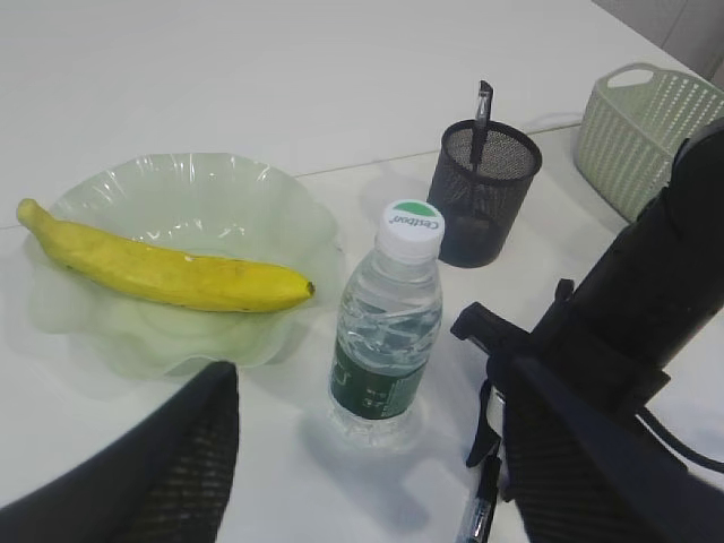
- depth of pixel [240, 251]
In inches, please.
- 18.8 inches.
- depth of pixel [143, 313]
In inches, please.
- 16.7 inches.
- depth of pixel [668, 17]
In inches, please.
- 63.5 inches.
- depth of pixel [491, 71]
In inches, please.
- 30.7 inches.
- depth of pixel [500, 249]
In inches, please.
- 20.2 inches.
